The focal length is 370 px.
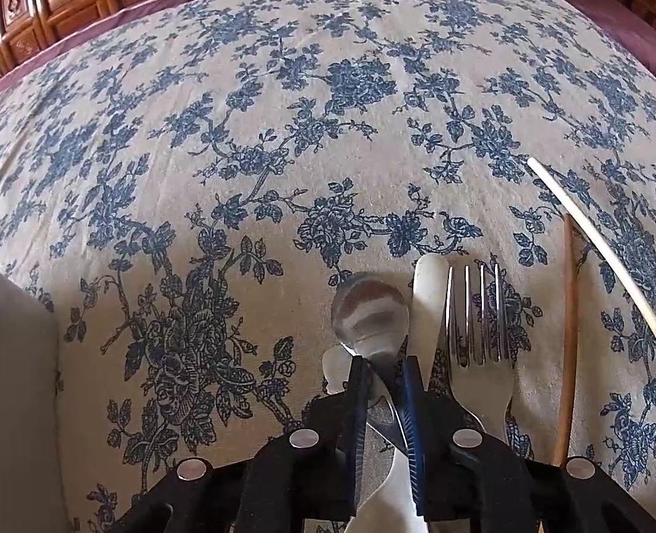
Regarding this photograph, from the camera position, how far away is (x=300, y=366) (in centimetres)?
13.9

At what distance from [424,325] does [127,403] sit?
0.432 ft

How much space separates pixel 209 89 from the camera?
0.24 m

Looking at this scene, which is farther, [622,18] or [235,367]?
[622,18]

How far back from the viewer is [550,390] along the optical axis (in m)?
0.12

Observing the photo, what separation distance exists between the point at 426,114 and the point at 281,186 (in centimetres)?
10.0

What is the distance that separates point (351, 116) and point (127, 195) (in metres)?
0.14

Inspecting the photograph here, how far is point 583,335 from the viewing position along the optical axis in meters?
0.13

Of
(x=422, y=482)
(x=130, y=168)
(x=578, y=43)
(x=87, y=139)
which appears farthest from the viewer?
(x=578, y=43)

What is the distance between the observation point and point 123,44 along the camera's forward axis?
323mm

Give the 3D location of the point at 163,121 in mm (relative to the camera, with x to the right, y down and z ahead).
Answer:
(-118, -100, 225)

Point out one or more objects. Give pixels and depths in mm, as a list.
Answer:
- metal fork (479, 331): 138 mm
- metal spoon (371, 316): 139 mm
- brown chopstick (566, 343): 131 mm
- blue flowered tablecloth (327, 110): 212 mm

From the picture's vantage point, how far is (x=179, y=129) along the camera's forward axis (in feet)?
0.71

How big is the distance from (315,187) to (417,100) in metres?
0.10

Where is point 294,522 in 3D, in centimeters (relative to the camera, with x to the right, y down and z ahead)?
(-0.8, 4.7, 5.6)

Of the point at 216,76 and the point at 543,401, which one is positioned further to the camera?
the point at 216,76

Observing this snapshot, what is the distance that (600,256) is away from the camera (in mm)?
149

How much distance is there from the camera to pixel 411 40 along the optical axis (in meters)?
0.26
